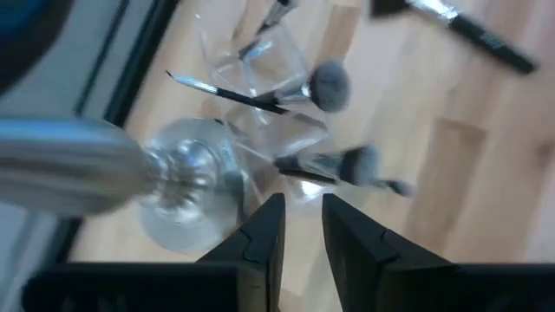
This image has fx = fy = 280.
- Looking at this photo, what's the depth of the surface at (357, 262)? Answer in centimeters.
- 7.1 centimeters
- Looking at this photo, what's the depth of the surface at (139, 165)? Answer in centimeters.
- 18.3 centimeters
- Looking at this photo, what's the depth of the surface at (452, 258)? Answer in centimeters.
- 20.9 centimeters
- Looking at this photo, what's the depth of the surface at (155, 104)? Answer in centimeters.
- 33.0 centimeters
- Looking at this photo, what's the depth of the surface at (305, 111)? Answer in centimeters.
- 26.7 centimeters
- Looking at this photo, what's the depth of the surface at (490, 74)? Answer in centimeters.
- 22.2 centimeters
